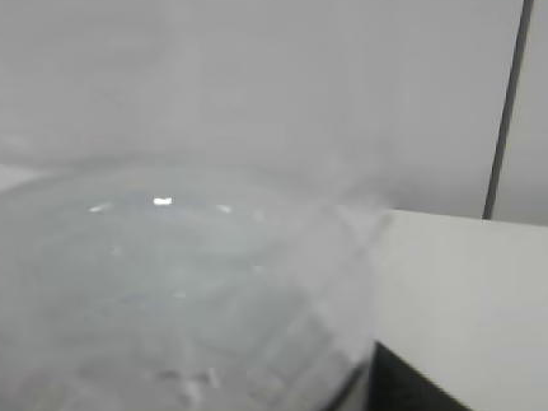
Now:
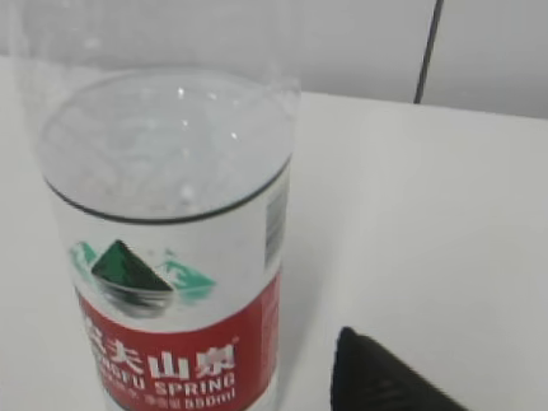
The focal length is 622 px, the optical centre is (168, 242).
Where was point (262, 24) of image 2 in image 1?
[290, 130]
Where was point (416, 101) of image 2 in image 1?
[485, 217]
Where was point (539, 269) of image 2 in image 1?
out of view
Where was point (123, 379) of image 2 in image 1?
out of view
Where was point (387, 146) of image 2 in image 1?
[459, 276]
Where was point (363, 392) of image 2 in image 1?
on the gripper
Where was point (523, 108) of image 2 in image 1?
out of view
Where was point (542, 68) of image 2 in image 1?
out of view
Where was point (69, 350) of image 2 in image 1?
out of view
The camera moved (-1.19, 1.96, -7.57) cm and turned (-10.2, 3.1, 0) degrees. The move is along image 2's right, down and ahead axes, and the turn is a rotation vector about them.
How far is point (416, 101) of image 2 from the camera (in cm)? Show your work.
Same point in image 1: (485, 217)
Lens distortion: small
With the camera's turn undone = (485, 217) rotated by (10.2, -3.1, 0) degrees = (450, 106)
Parallax in x = 450 - 416 = 34 px
Pixels from centre = 450 - 168 = 282 px
Depth = (focal length * move right - pixels from centre * move ahead) / parallax = (622 * (-1.19) - 282 * (-7.57)) / 34 = (-740.18 - (-2134.74)) / 34 = 1394.56 / 34 = 41.0 cm
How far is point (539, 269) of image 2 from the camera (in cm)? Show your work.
Same point in image 1: out of view, so can't triangulate
Estimated depth: about 28.0 cm
